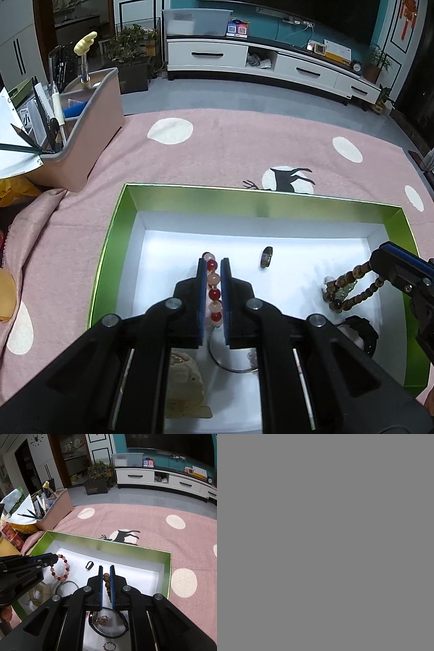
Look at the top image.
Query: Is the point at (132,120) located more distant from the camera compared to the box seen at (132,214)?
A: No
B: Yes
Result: B
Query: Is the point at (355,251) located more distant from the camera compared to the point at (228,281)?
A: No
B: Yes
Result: B
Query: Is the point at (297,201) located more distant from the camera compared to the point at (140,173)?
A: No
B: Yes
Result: A
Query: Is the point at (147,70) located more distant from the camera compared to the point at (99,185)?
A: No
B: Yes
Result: B
